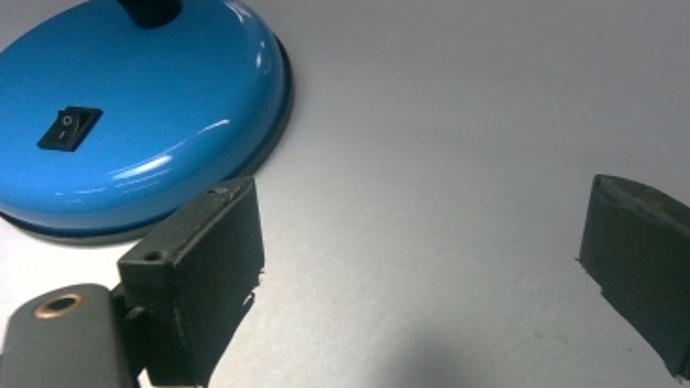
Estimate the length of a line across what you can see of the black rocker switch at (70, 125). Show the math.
Actual size ~ 2.0 cm
Edges: (54, 149), (83, 108)
Size in the image = sqrt((83 - 54)**2 + (149 - 108)**2) = 50 px
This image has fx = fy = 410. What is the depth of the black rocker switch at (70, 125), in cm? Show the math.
Distance = focal length * actual size / size in the image = 410 * 2.0 / 50 = 16.4 cm
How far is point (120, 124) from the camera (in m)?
0.159
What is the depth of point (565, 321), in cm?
13.5
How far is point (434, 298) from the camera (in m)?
0.141
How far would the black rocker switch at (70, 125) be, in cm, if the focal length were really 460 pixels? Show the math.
Distance = focal length * actual size / size in the image = 460 * 2.0 / 50 = 18.4 cm
